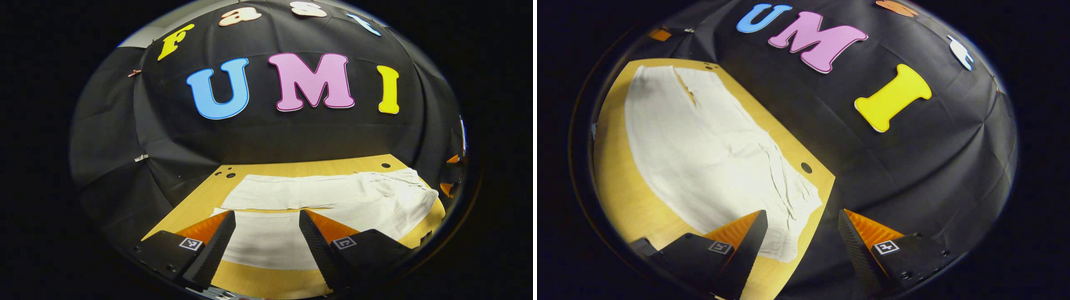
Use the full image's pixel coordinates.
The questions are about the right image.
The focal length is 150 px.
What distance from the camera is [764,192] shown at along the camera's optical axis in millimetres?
296

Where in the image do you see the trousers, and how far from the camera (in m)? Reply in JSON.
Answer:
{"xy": [703, 147], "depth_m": 0.260}

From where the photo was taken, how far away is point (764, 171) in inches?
13.57

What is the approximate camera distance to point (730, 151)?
1.017 feet

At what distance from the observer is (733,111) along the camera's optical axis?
0.441 meters

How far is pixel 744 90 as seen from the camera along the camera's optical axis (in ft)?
2.128

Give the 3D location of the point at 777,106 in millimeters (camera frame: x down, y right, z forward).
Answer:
(-227, -119, 620)

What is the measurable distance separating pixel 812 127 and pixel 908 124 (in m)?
0.395

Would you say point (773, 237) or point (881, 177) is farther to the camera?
point (881, 177)

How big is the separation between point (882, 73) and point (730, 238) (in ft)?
1.897

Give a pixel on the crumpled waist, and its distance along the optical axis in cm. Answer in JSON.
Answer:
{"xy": [794, 200], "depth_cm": 32.9}

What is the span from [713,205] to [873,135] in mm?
556

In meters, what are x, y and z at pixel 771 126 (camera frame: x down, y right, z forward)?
(-0.114, -0.134, 0.583)

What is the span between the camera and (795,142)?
643mm

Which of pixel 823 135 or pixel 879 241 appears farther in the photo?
pixel 823 135

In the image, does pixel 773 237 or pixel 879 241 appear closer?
pixel 879 241

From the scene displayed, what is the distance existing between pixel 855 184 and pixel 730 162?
0.567 meters

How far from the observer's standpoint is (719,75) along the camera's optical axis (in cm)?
58.2

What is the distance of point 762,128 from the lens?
525mm
